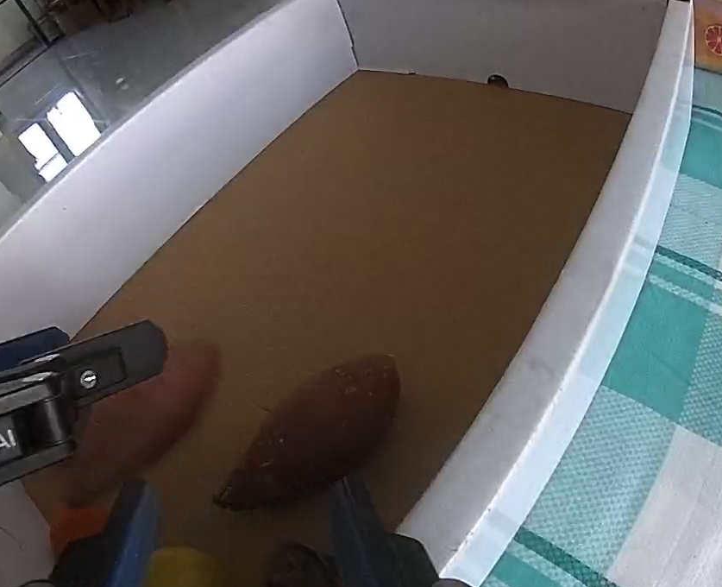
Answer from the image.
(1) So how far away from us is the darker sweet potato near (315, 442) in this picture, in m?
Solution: 0.208 meters
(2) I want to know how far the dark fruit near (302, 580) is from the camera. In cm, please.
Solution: 17.3 centimeters
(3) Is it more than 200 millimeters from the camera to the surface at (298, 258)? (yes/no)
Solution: Yes
